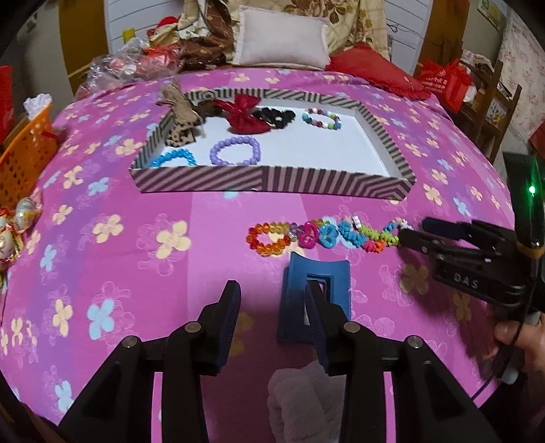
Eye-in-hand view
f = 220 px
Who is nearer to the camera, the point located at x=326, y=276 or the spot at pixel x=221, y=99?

the point located at x=326, y=276

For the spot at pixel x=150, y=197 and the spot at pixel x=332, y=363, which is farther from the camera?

the spot at pixel x=150, y=197

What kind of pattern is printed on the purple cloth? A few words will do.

Scattered small flowers

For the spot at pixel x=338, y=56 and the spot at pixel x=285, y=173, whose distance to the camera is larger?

the spot at pixel x=338, y=56

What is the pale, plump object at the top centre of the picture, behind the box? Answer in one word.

Pillow

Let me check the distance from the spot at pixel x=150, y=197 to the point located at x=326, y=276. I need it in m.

0.205m

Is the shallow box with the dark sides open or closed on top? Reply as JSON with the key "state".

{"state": "open"}

